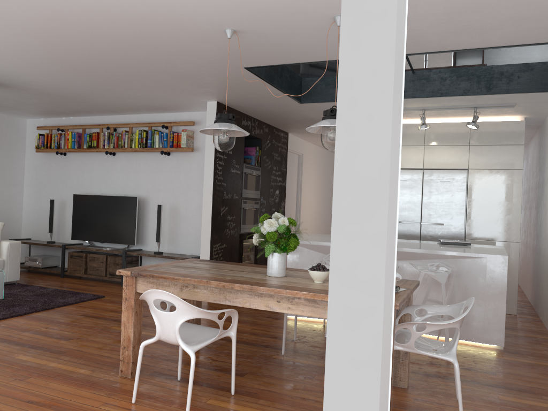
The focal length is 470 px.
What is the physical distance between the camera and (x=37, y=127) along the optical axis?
771 centimetres

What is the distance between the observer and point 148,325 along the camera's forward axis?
4.64 meters

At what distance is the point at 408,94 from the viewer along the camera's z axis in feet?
17.4

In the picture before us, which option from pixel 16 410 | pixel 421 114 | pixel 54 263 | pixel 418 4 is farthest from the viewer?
pixel 54 263

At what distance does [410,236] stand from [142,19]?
178 inches

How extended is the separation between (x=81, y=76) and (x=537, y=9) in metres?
4.25

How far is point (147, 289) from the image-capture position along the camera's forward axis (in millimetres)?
3215

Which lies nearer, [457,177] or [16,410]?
[16,410]

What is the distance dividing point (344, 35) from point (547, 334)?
17.6 feet

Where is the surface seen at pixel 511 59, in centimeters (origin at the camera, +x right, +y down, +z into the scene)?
(240, -147, 479)

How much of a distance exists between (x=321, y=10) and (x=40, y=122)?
638cm

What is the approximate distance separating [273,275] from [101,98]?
4072 mm

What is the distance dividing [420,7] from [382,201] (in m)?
2.68

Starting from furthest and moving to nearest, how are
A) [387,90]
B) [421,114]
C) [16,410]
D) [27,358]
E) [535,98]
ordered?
[421,114], [535,98], [27,358], [16,410], [387,90]

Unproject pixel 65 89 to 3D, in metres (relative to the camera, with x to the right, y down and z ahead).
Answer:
(-2.49, -1.39, 5.67)

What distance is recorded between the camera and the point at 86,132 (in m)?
7.49

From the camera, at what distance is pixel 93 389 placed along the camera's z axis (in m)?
3.02

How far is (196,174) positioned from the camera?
6.68 meters

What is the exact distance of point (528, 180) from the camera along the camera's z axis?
25.8 feet

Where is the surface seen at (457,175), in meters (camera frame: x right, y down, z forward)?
(2.42, -0.39, 6.25)

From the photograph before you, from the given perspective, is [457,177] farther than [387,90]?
Yes

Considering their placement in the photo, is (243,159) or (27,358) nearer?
(27,358)

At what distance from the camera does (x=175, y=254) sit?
6663 mm
